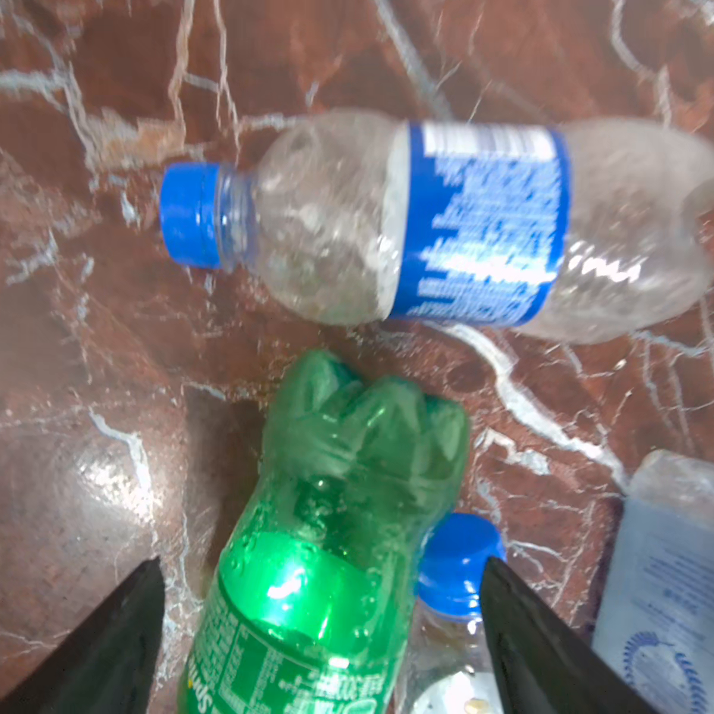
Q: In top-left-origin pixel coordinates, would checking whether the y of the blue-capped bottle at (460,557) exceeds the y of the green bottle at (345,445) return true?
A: yes
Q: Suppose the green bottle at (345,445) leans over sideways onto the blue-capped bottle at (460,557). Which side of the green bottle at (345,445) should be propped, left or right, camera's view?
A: right
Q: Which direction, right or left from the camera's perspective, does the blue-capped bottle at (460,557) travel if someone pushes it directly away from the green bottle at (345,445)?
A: right
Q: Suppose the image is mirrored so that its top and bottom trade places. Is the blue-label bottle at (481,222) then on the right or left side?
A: right
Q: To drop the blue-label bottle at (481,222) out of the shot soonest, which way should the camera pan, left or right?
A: left
